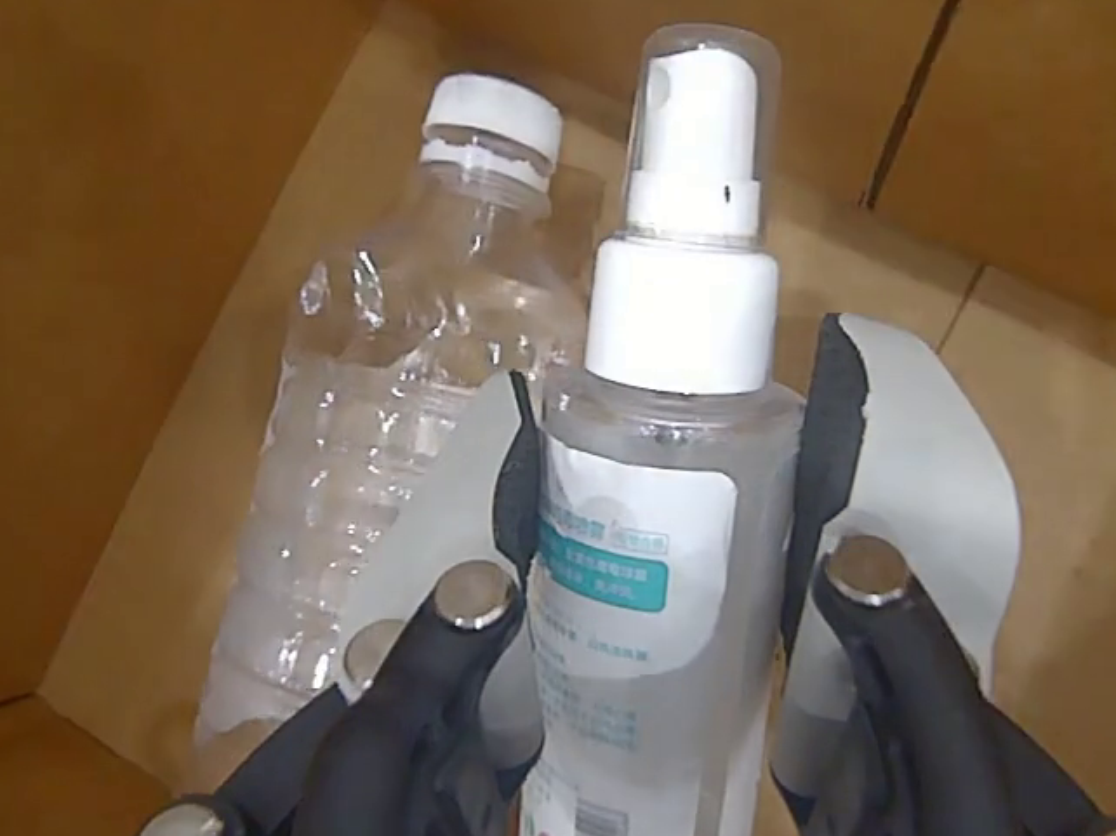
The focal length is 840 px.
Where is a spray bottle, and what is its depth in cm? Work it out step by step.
Location: (666, 497)
Edges: (544, 469), (789, 495)
Size in the image = √((789 - 544)² + (495 - 469)²) = 246 px
Actual size ≈ 3.2 cm
Depth = focal length · actual size / size in the image = 840 · 3.2 / 246 = 10.9 cm
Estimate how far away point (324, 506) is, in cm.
17.2
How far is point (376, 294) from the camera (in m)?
0.172
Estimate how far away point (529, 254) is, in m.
0.186
